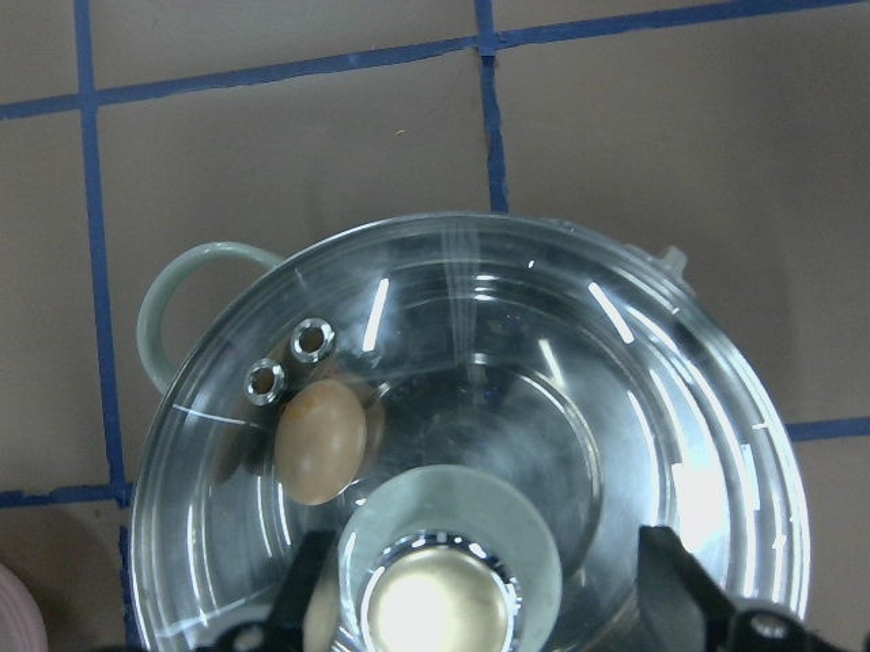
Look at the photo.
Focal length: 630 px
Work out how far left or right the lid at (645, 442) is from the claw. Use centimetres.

8.2 cm to the right.

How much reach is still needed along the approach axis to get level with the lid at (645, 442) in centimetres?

12.8 cm.

